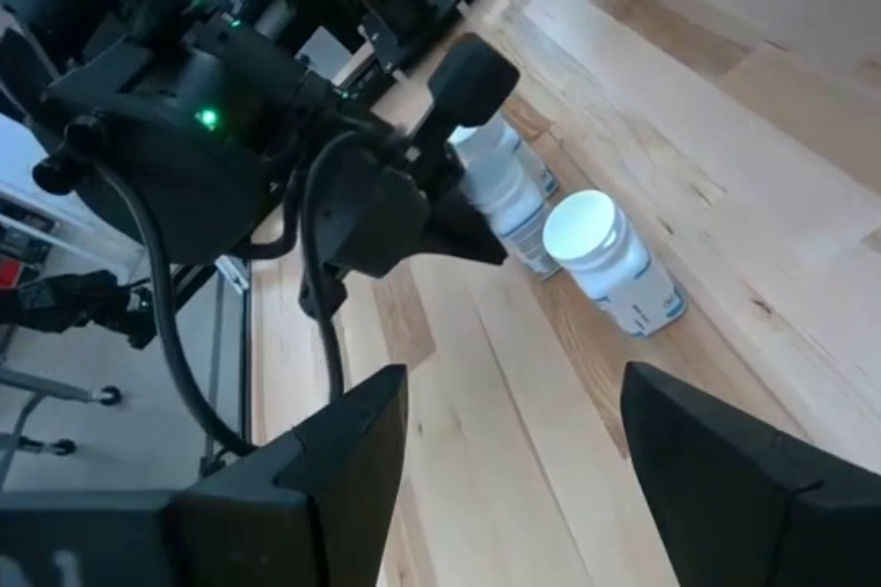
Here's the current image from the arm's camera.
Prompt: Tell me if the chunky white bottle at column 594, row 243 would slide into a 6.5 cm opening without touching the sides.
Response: Yes.

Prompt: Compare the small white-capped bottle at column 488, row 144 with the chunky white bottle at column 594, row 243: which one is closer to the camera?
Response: The chunky white bottle.

